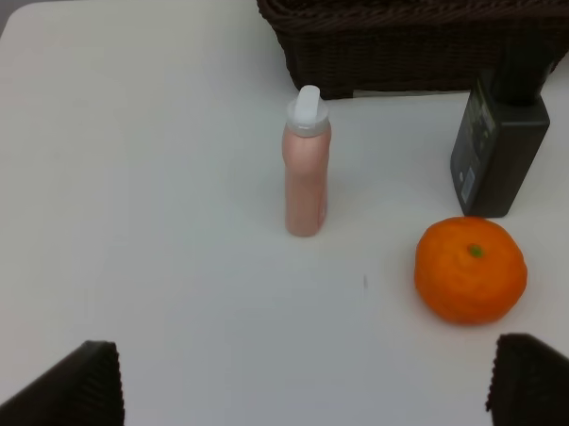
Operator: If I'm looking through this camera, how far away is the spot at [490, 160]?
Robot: Roughly 38.6 centimeters from the viewpoint.
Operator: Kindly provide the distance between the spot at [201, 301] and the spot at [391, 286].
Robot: I get 13.4 centimeters.
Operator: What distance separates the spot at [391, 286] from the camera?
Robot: I'd say 40.6 centimeters.
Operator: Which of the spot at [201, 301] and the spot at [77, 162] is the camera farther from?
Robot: I think the spot at [77, 162].
